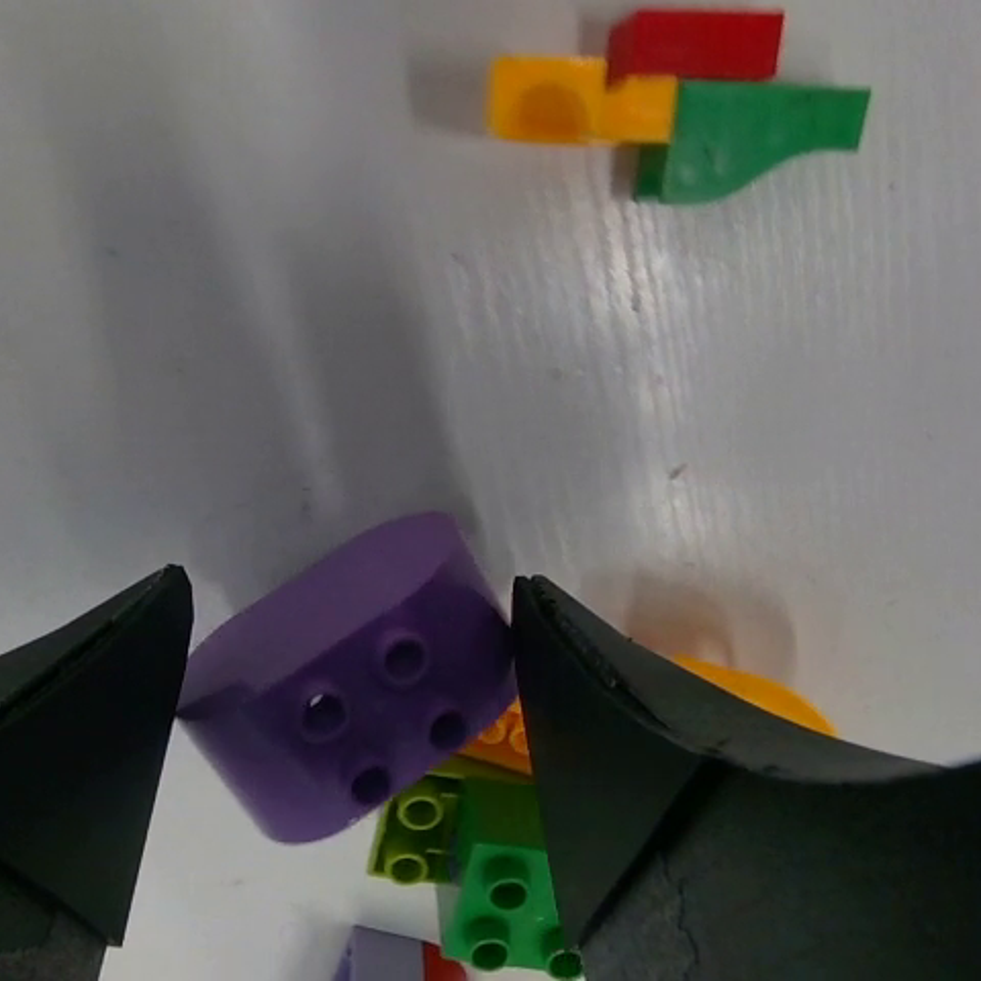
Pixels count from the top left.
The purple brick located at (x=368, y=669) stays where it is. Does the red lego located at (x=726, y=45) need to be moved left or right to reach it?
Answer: left
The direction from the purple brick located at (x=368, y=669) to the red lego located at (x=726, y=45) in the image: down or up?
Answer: up
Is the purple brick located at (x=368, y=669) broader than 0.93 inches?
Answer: yep
